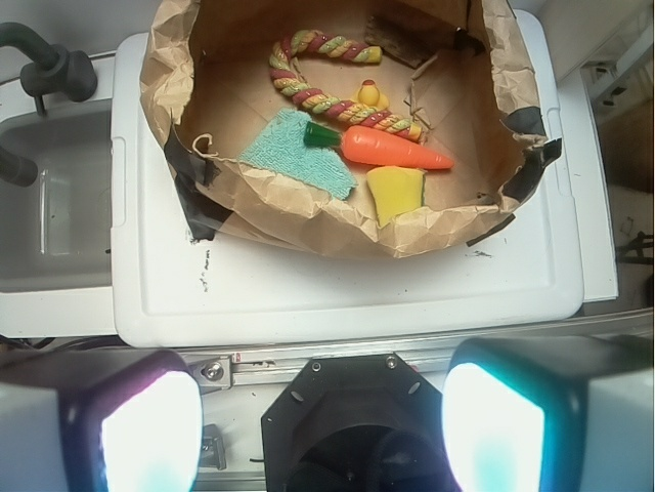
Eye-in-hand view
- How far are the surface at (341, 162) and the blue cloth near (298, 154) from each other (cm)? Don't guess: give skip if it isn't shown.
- ~3.7 centimetres
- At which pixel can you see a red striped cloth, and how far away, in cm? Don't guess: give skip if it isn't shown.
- skip
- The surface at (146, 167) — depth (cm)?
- The depth is 29.4 centimetres.
